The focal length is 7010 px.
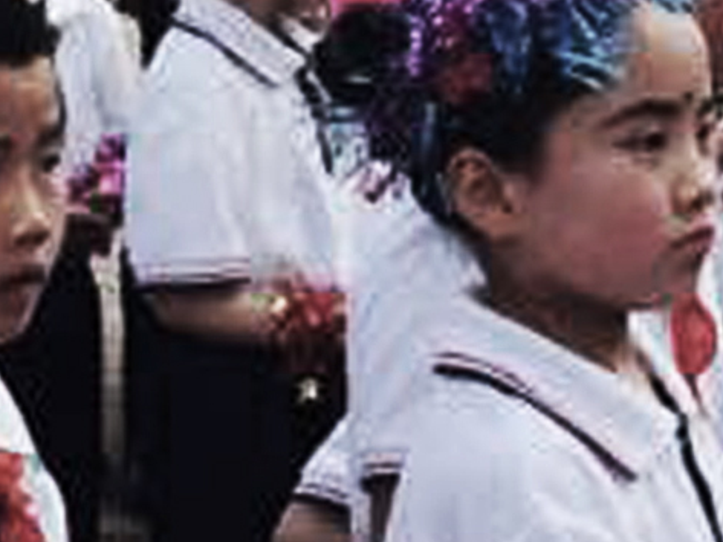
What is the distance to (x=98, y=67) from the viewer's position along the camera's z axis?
8.86 meters

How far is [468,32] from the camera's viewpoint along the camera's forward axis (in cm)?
553

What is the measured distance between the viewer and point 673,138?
5519 mm

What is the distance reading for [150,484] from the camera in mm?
8113

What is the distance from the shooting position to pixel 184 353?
26.2 ft

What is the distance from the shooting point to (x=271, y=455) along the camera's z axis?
7.89 m

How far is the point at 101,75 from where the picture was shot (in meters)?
8.85

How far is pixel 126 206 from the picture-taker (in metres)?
8.19

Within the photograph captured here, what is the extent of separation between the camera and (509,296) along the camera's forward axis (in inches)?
215
